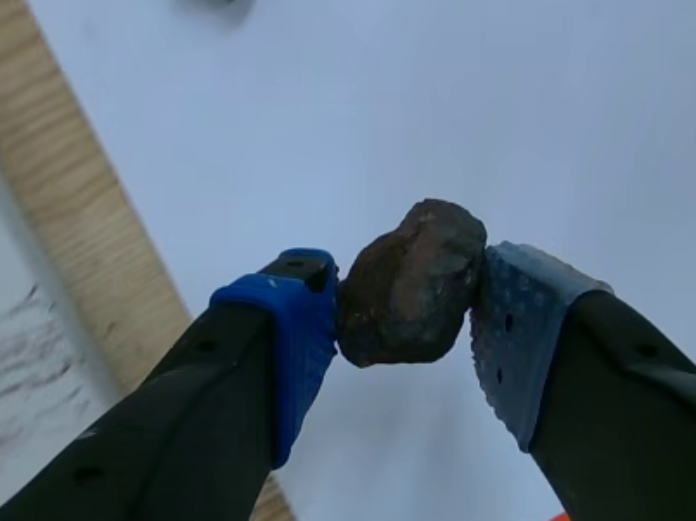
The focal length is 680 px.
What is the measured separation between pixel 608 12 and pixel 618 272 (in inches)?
2.39

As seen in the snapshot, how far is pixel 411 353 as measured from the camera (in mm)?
132

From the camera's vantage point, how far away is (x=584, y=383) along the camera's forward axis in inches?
4.21

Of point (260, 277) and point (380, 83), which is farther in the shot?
point (380, 83)

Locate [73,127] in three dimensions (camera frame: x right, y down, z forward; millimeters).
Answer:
(-63, -31, 156)

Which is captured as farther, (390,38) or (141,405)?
(390,38)

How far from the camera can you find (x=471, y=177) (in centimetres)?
15.8

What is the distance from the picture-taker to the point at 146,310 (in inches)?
6.17

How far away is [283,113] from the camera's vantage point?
0.515 feet

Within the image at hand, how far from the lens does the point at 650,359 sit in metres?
0.099

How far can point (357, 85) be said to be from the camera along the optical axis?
0.516 ft

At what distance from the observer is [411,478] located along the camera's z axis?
0.518 feet

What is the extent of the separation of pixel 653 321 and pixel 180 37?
0.421 feet

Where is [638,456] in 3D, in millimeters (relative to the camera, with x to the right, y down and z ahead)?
(41, 27, 94)

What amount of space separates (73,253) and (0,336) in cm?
2.4

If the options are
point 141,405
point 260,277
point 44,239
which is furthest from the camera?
point 44,239

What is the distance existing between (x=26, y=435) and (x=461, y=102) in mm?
121

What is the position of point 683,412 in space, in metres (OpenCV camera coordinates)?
(0.042, 0.019, 0.085)

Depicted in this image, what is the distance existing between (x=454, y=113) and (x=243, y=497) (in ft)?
0.319

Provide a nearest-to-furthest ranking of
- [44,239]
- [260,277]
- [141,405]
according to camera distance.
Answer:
[141,405]
[260,277]
[44,239]

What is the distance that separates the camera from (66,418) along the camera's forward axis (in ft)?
0.474

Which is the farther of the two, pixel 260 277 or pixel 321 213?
pixel 321 213

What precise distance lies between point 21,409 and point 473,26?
0.132m
